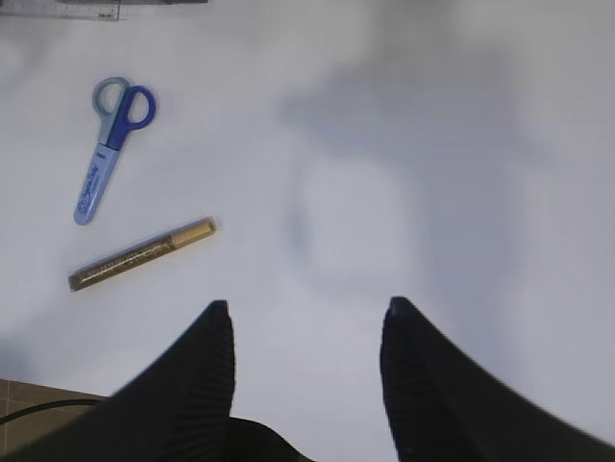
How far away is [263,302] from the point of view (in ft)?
1.224

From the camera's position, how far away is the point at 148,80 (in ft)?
1.268

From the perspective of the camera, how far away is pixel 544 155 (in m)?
0.338

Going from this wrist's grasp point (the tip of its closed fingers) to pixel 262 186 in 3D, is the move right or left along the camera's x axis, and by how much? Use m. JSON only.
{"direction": "left", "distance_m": 0.035}

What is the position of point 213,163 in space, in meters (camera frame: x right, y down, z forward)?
(-0.076, -0.039, 0.379)

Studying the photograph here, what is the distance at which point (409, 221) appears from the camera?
354 mm

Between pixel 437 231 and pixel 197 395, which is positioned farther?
pixel 437 231

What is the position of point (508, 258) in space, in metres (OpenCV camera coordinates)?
(0.144, 0.033, 0.343)

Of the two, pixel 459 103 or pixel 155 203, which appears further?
pixel 155 203

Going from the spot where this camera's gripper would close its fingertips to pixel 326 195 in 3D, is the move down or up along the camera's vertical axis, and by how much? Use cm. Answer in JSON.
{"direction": "up", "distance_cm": 3.8}

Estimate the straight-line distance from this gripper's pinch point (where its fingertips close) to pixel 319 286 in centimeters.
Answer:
24.7

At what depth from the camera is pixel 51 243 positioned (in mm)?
403

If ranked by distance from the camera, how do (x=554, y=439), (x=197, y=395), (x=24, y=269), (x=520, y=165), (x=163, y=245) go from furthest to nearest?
(x=24, y=269) → (x=163, y=245) → (x=520, y=165) → (x=197, y=395) → (x=554, y=439)

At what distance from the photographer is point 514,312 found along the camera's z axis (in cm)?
34.2

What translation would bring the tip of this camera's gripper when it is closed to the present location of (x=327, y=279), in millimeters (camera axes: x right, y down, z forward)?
(15, 27, 244)

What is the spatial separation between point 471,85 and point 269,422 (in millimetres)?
299

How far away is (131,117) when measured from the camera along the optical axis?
1.278ft

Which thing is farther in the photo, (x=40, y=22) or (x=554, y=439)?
(x=40, y=22)

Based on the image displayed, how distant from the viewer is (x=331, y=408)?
1.197 ft

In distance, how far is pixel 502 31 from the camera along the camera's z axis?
0.341 meters

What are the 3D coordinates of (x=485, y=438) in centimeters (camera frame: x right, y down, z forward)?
(2.4, 3.0, 6.4)

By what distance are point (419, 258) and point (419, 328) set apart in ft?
0.855

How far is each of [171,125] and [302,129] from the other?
0.108m

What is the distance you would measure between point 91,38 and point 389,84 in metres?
0.248

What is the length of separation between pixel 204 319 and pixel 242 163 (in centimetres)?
27.8

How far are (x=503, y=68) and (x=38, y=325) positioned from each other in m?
0.425

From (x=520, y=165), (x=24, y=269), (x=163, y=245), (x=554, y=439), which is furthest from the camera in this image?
(x=24, y=269)
